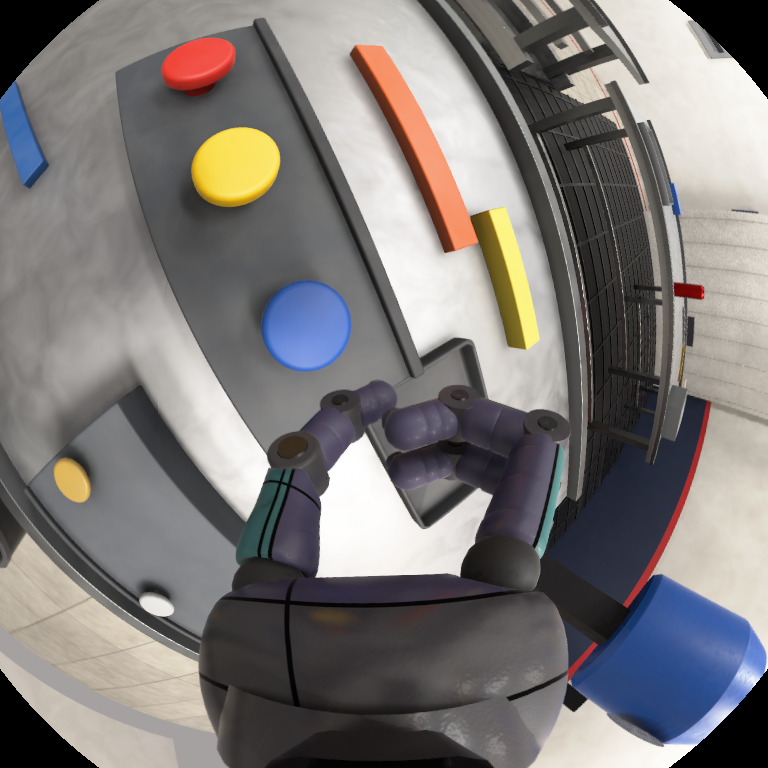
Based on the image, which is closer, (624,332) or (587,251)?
(587,251)

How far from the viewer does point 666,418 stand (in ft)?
3.957

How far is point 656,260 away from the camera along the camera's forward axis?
103.77 inches

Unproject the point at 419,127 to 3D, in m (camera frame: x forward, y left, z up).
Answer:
(0.196, -0.034, 0.244)

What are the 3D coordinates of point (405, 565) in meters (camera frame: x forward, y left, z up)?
(0.336, -0.029, -0.245)

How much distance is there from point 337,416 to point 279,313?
0.080m

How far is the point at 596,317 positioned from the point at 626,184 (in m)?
2.283

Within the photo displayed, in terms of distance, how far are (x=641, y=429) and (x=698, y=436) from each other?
1.064 m

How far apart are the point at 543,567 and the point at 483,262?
6.903 ft

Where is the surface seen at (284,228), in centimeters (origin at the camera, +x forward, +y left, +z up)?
(14.9, 6.0, 9.4)

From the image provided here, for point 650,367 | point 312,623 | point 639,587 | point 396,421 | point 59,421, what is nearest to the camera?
point 312,623

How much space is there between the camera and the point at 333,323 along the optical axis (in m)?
0.145

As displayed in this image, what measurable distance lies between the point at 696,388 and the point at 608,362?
3.129 m

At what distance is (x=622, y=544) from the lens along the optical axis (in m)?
2.108

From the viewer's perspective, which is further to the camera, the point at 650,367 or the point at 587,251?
the point at 650,367

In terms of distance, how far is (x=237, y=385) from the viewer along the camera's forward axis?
6.23 inches

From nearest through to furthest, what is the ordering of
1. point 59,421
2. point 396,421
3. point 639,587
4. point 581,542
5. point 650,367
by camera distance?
point 396,421
point 59,421
point 639,587
point 581,542
point 650,367

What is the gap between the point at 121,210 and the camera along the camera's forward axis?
4.93 inches

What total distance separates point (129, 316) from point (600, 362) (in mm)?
2847

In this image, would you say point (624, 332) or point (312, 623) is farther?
point (624, 332)

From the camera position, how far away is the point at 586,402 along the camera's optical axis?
0.411m

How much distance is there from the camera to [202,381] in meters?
0.189

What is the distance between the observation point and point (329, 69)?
157mm
